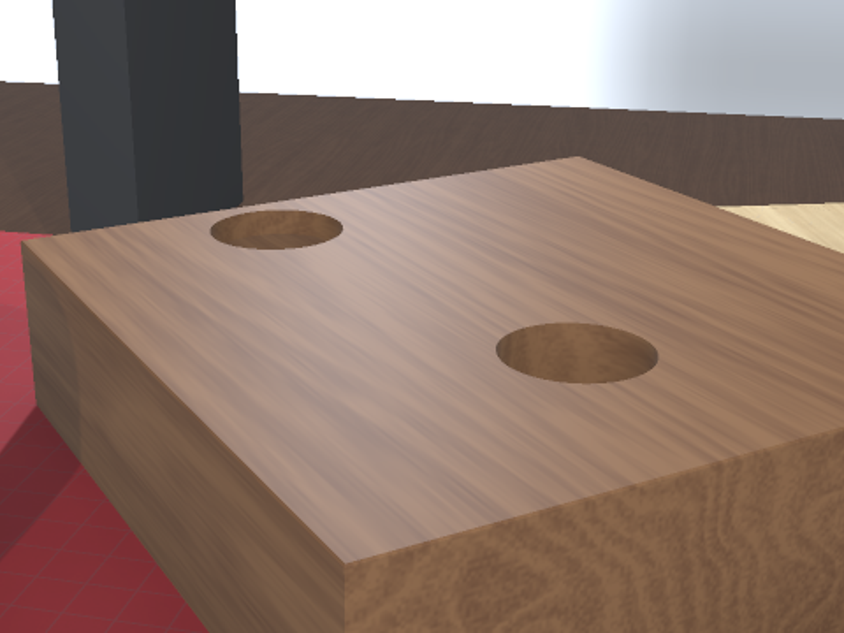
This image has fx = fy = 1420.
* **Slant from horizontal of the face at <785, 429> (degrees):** 0
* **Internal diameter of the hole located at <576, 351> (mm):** 39
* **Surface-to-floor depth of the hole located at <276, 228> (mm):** 8
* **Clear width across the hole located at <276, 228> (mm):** 41
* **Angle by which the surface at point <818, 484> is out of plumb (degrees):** 0
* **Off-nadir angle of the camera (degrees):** 69
